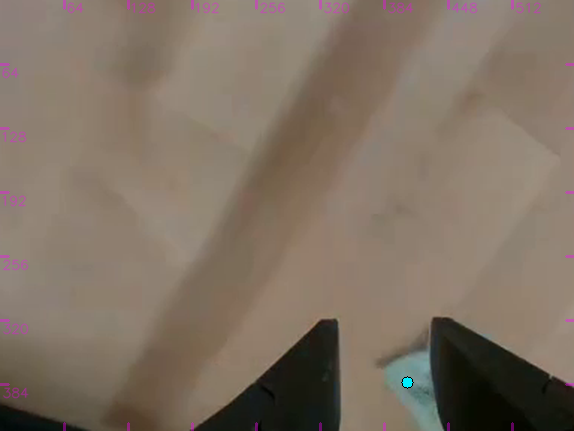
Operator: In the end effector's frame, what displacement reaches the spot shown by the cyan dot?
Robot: Right: 0.02 metres, then down: 0.07 metres, then forward: 0.07 metres.
